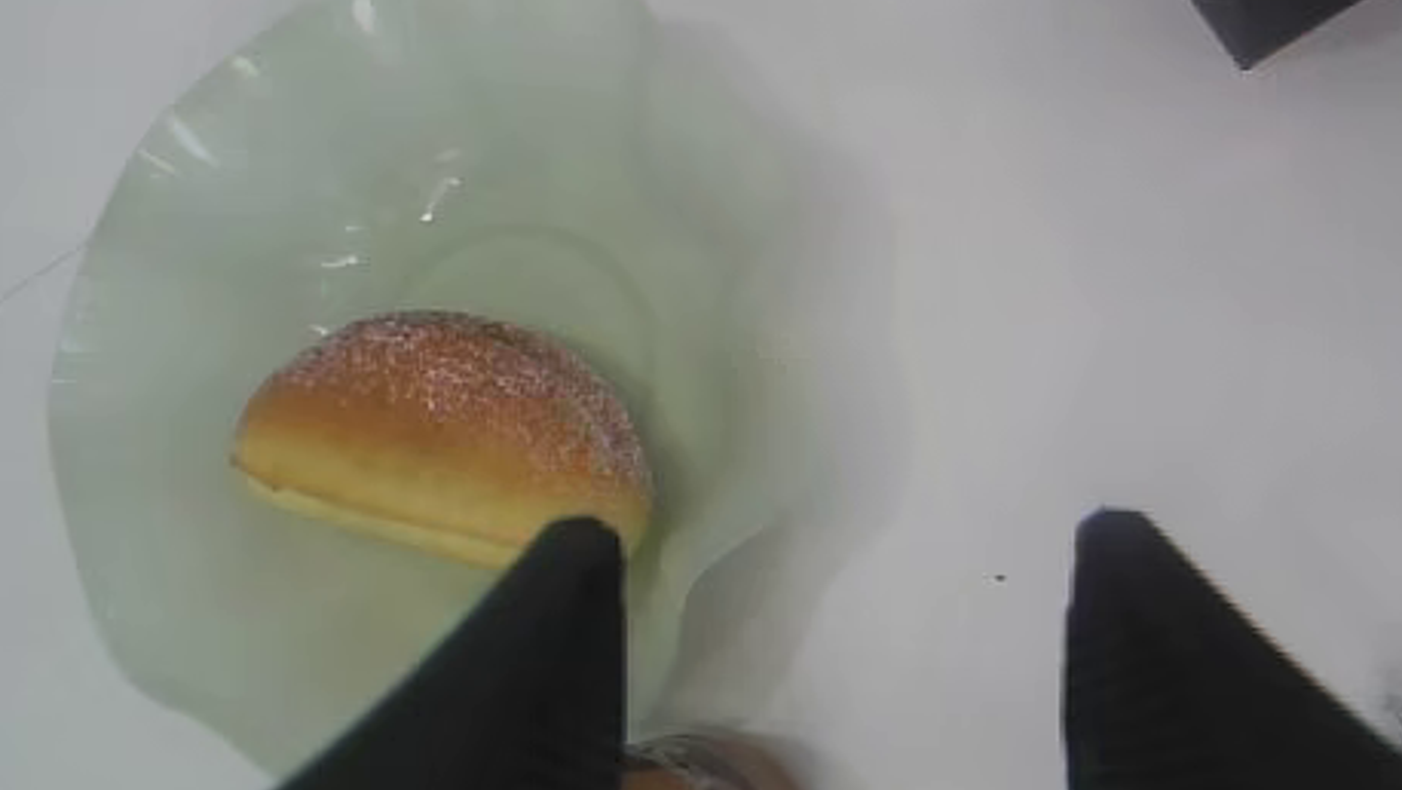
Query: Does the plate at pixel 494,145 need to move down or up in the image so that it reaches the bread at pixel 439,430?
A) up
B) down
Result: B
Query: Estimate the width of the bread: is it above 10 cm?
A) Yes
B) No
Result: B
Query: Determine whether the bread must move left or right to become horizontally centred in the image.
A) left
B) right
Result: B
